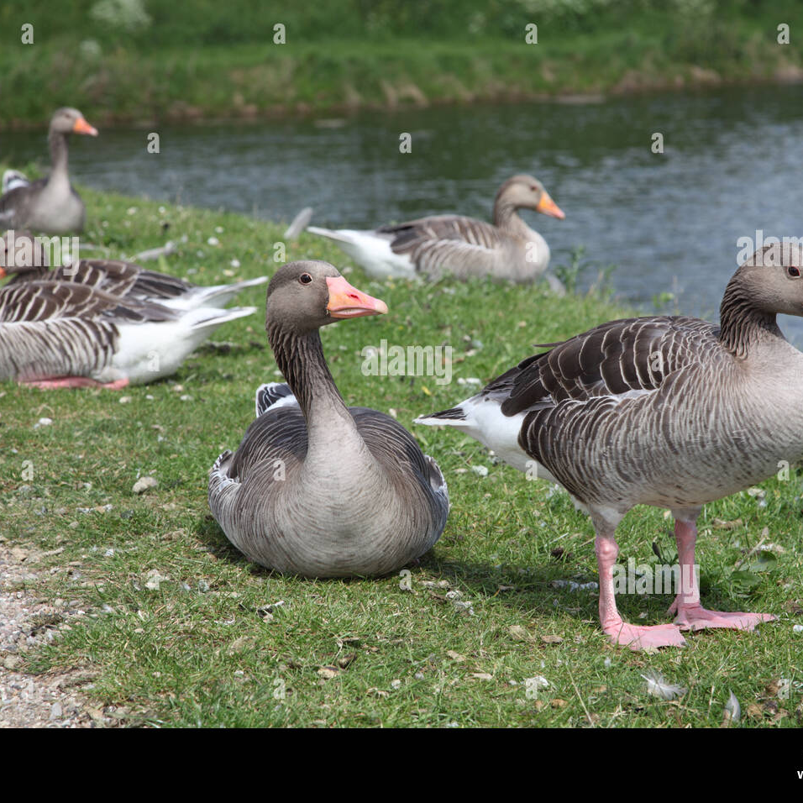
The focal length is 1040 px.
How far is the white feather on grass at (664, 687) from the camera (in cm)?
464.8
